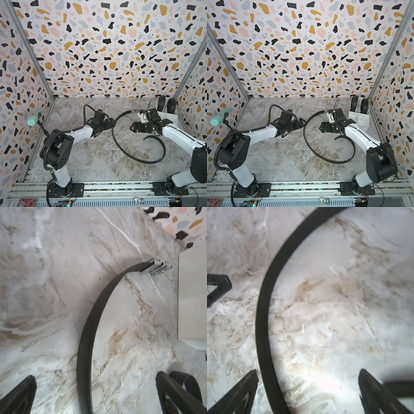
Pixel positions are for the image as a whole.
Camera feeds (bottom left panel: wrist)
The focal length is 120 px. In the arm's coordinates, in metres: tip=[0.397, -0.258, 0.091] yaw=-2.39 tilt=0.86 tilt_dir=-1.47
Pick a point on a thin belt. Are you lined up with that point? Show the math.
Thin belt: at (83, 343)
Spot straight below the gripper: (60, 364)
Error right in the picture ≈ 0.028 m
Error up in the picture ≈ 0.024 m
Picture right, in the arm's axes = (cos(yaw), sin(yaw)) = (cos(-2.39), sin(-2.39)) = (-0.731, -0.683)
Picture up, in the arm's axes = (-sin(yaw), cos(yaw)) = (0.683, -0.731)
Move = error right × picture right + error up × picture up = 0.028 × (-0.731, -0.683) + 0.024 × (0.683, -0.731) = (-0.004, -0.037) m
Target = tip + move = (0.397, -0.258) + (-0.004, -0.037) = (0.393, -0.295) m
Distance to move = √((-0.004)² + (-0.037)²) = 0.037 m
Lined up (within 0.02 m)? 0.037 ≥ 0.02, so no
